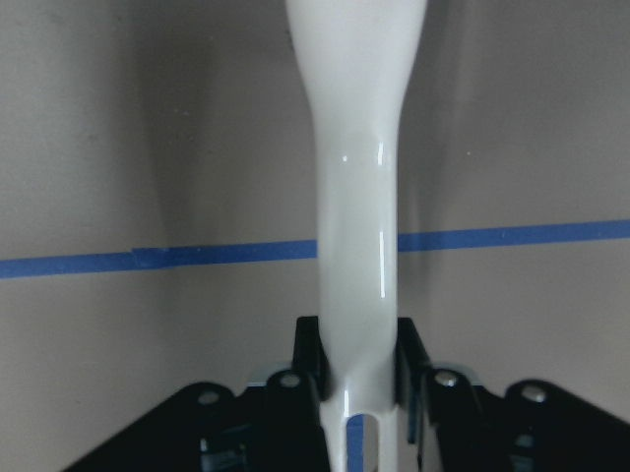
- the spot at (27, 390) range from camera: 249 millimeters
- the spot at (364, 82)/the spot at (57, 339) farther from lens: the spot at (57, 339)
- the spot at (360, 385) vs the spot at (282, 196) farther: the spot at (282, 196)
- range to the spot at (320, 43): 129 millimeters
